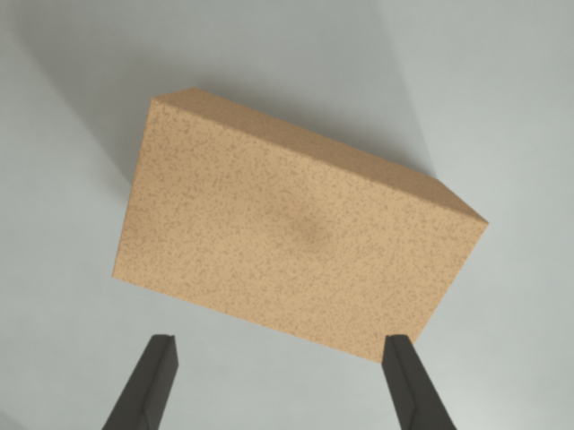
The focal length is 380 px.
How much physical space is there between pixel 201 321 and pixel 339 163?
15.6cm

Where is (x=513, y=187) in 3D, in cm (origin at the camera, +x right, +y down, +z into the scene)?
(12.6, -1.5, 21.1)

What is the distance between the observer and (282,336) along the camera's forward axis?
10.04 inches

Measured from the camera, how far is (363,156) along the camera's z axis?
0.191m

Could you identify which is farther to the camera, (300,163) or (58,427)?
(58,427)

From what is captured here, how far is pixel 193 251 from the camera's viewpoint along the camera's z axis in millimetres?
162

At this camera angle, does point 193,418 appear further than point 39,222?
Yes

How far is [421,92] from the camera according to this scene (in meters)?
0.195

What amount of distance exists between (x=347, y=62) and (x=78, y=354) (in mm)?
259

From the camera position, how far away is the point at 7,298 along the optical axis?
0.251 meters

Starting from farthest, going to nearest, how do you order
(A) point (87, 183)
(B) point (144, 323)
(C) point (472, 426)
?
(C) point (472, 426) > (B) point (144, 323) > (A) point (87, 183)

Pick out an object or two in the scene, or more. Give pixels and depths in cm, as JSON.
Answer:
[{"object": "box", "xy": [288, 227], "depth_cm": 15.6}]

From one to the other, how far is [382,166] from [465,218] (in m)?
0.048

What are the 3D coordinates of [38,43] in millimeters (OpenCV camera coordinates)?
(-126, -87, 192)

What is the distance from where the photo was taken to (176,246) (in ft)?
0.530

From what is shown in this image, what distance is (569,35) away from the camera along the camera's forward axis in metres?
0.183

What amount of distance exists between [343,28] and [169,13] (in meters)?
0.085

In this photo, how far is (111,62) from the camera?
194mm
